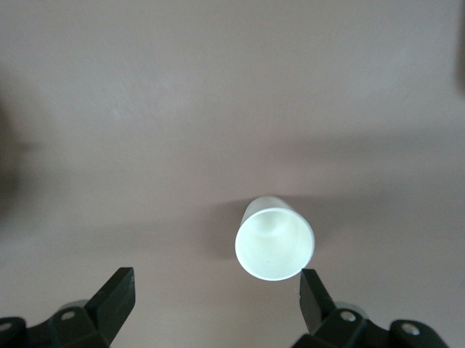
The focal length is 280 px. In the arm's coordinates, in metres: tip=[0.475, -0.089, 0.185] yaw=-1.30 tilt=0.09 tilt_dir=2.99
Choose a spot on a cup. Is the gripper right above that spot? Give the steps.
Cup: pixel (275, 238)
Going straight down, the gripper lands at: (232, 200)
Gap right in the picture ≈ 0.053 m
Gap up in the picture ≈ -0.046 m
Picture right, in the arm's axes = (cos(yaw), sin(yaw)) = (cos(-1.30), sin(-1.30)) = (0.267, -0.964)
Picture up, in the arm's axes = (-sin(yaw), cos(yaw)) = (0.964, 0.267)
Move = gap right · picture right + gap up · picture up = 0.053 · (0.267, -0.964) + (-0.046) · (0.964, 0.267) = (-0.030, -0.063) m
Target = tip + move = (0.475, -0.089) + (-0.030, -0.063) = (0.445, -0.152) m
Distance to move = √((-0.030)² + (-0.063)²) = 0.070 m
Lined up (within 0.02 m)? 0.070 ≥ 0.02, so no
